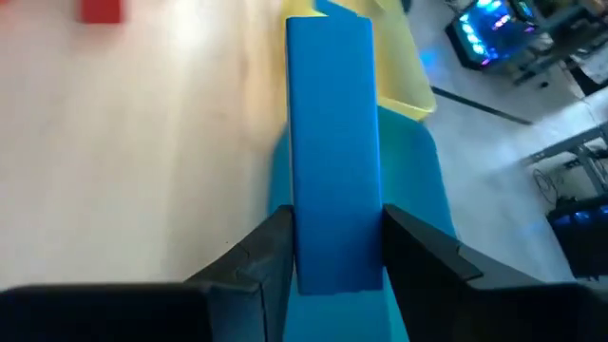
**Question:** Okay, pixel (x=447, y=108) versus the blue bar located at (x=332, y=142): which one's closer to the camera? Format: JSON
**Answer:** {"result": "blue bar located at (x=332, y=142)"}

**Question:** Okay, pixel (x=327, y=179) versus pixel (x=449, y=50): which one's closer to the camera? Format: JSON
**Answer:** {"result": "pixel (x=327, y=179)"}

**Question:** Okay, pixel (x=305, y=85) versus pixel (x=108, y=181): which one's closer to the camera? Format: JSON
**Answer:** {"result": "pixel (x=305, y=85)"}

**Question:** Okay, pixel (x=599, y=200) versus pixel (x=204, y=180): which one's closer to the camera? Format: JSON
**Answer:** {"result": "pixel (x=204, y=180)"}

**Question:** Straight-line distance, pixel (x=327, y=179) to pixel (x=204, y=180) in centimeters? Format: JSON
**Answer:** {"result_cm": 14.7}

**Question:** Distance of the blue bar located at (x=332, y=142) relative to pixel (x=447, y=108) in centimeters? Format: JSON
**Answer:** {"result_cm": 240.4}

